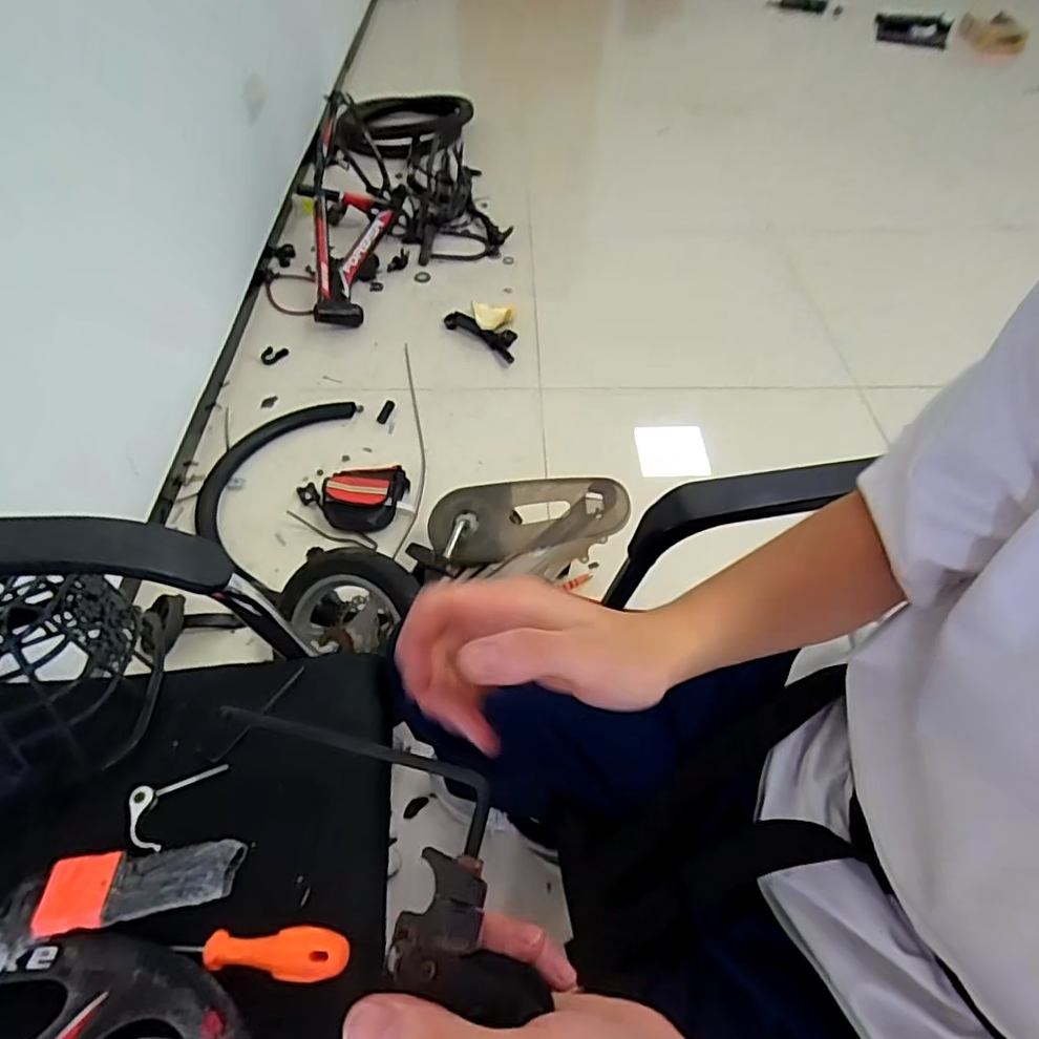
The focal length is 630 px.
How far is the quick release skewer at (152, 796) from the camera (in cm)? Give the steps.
Edges: (223, 763), (149, 850)
Physical size ≈ 9.6 cm
Size in the image = sqrt((223 - 149)^2 + (850 - 763)^2) = 114 px
Distance from the camera = focal length * physical size / size in the image = 630 * 9.6 / 114 = 53.1 cm
